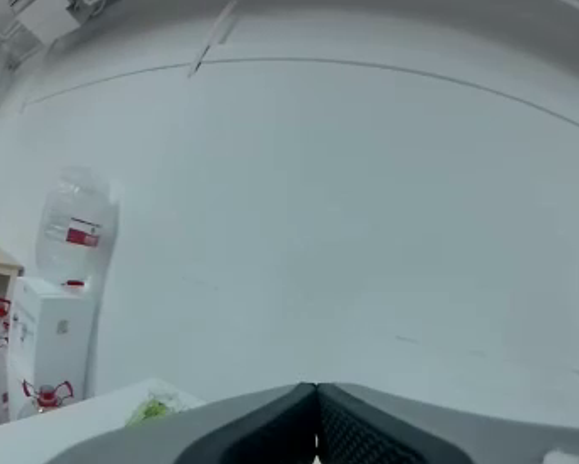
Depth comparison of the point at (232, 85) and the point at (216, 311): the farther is the point at (232, 85).
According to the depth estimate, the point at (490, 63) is 92.4 centimeters from the camera.
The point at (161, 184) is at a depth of 110.0 centimeters.
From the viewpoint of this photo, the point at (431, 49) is 100.5 centimeters away.
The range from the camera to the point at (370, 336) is 74.0 centimeters.
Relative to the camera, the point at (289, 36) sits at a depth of 120.9 centimeters.
